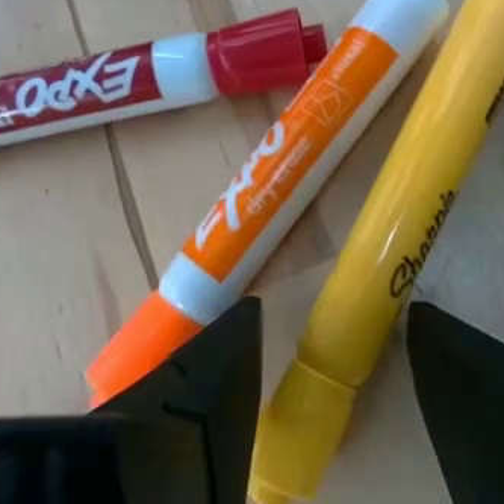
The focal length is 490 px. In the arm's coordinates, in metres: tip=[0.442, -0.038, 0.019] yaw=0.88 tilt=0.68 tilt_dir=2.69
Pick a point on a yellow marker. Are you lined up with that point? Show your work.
Yellow marker: pixel (391, 255)
Spot straight below the gripper: (341, 321)
Offset right in the picture ≈ 0.011 m
Offset up in the picture ≈ 0.012 m
Picture right, in the arm's axes = (cos(yaw), sin(yaw)) = (cos(0.88), sin(0.88)) = (0.637, 0.771)
Picture up, in the arm's axes = (-sin(yaw), cos(yaw)) = (-0.771, 0.637)
Move = offset right · picture right + offset up · picture up = 0.011 · (0.637, 0.771) + 0.012 · (-0.771, 0.637) = (-0.002, 0.016) m
New position = tip + move = (0.442, -0.038) + (-0.002, 0.016) = (0.440, -0.022) m
Length of the move = √((-0.002)² + 0.016²) = 0.016 m
Lined up (within 0.02 m)? 0.016 < 0.02, so yes
